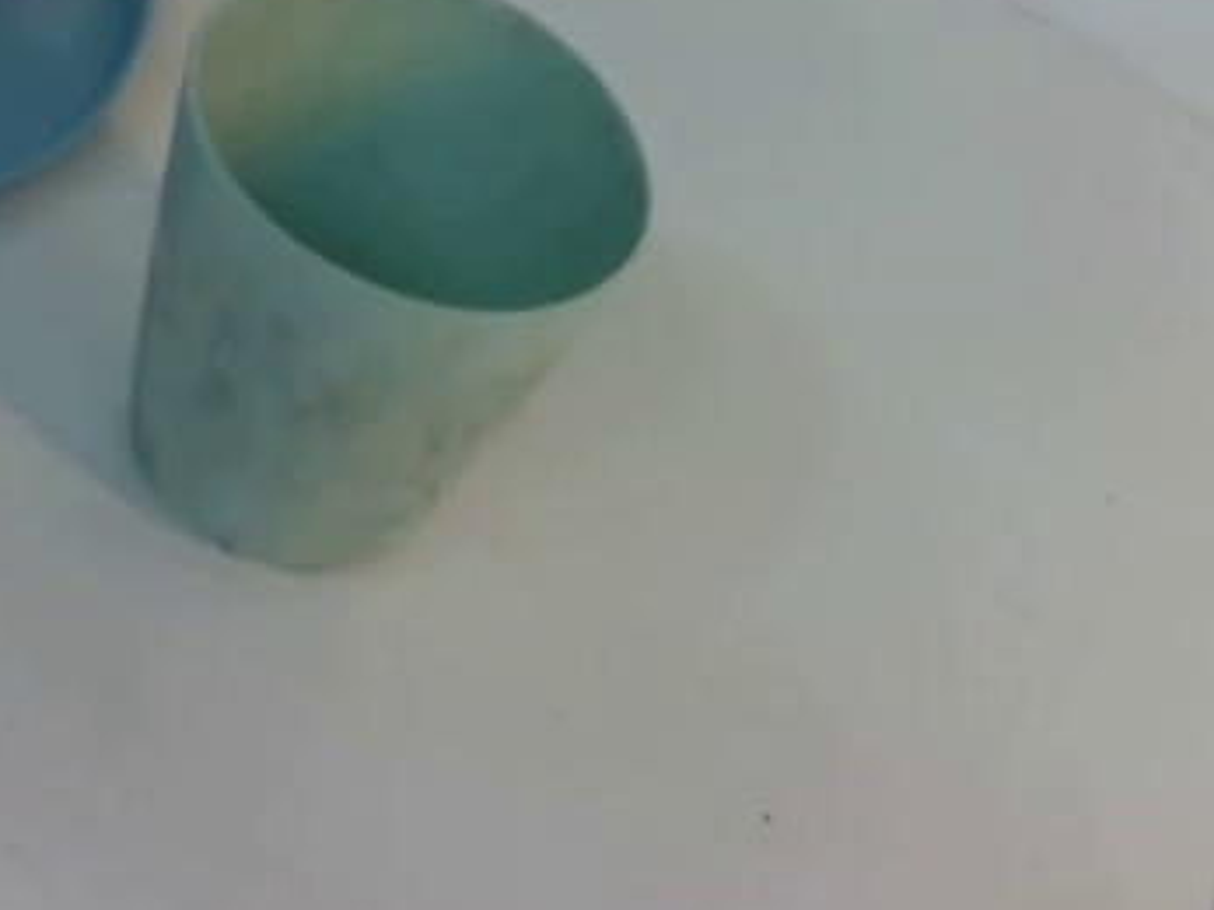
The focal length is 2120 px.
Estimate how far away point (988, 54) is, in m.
0.59
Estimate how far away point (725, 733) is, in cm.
39.6
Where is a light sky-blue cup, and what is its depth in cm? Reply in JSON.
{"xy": [400, 215], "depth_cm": 39.0}
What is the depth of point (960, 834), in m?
0.40
